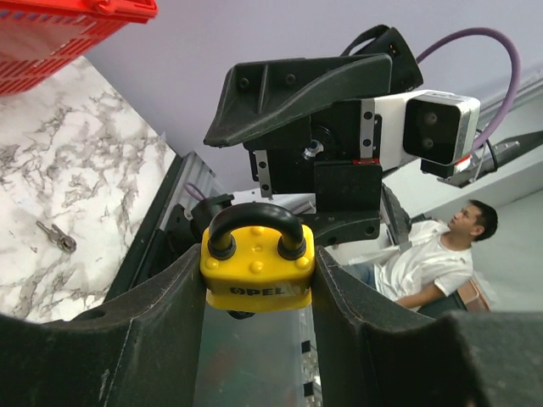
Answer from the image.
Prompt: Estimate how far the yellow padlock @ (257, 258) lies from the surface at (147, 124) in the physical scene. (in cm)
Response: 70.7

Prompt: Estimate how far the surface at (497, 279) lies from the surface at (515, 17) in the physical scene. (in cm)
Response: 220.8

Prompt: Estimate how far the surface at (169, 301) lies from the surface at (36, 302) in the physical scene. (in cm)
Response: 39.1

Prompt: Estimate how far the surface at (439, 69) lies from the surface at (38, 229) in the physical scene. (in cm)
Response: 80.8

